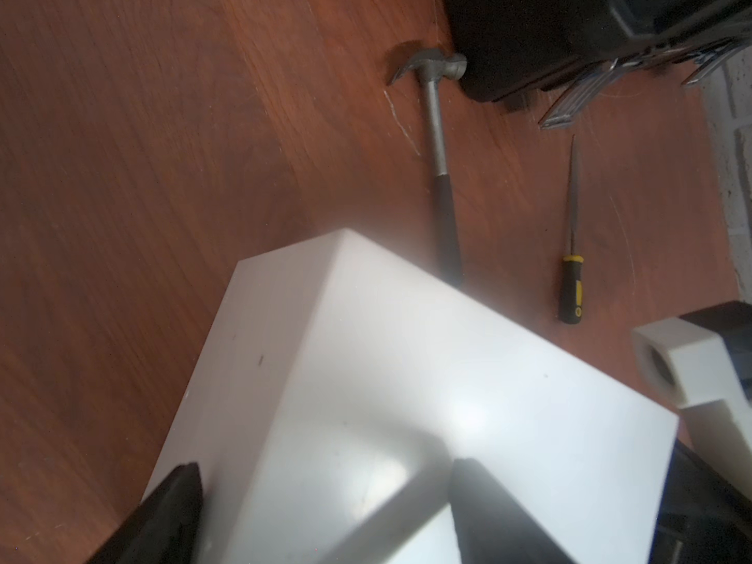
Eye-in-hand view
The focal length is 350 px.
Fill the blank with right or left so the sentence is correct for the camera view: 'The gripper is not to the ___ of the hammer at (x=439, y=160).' right
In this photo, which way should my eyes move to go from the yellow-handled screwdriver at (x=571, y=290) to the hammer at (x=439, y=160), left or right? left
